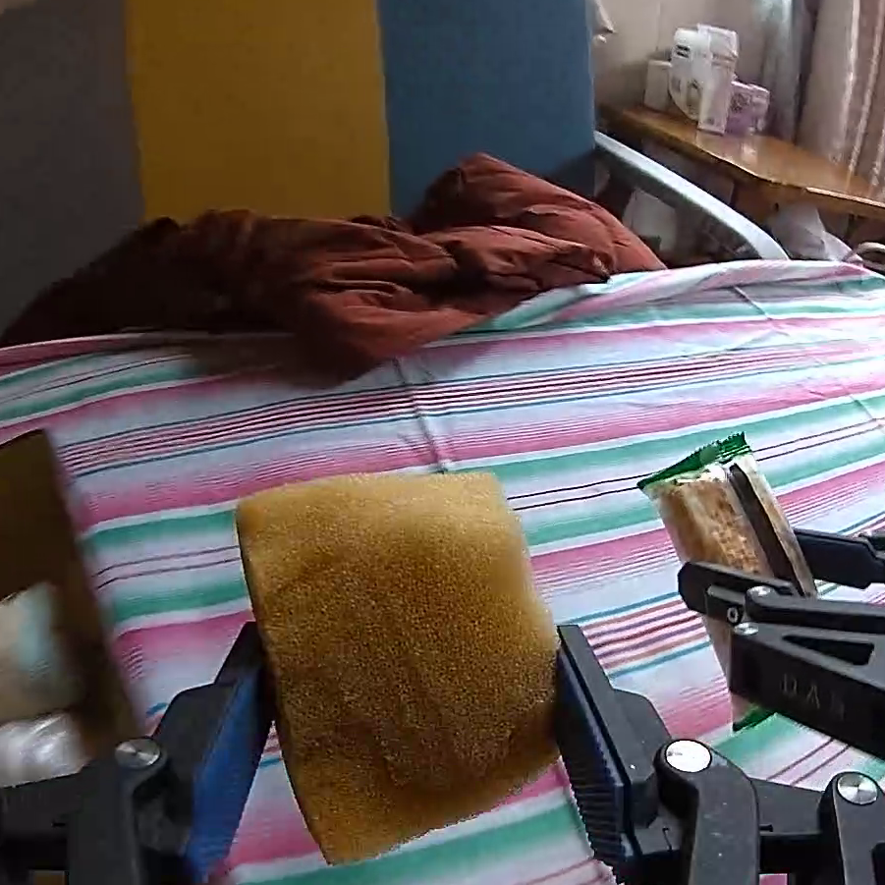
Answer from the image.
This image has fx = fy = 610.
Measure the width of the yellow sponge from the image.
0.052 metres
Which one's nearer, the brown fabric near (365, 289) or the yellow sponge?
the yellow sponge
